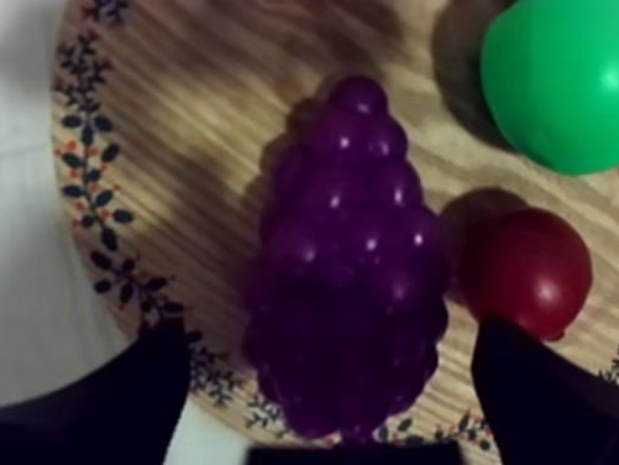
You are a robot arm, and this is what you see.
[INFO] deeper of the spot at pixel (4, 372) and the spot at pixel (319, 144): the spot at pixel (4, 372)
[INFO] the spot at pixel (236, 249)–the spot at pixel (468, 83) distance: 10.8 cm
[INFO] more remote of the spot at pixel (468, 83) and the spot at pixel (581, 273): the spot at pixel (468, 83)
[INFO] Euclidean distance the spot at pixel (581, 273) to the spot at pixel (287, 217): 10.0 cm
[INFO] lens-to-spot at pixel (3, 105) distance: 16.3 cm
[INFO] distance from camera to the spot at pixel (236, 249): 17.8 cm
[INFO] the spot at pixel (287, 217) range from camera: 14.1 cm
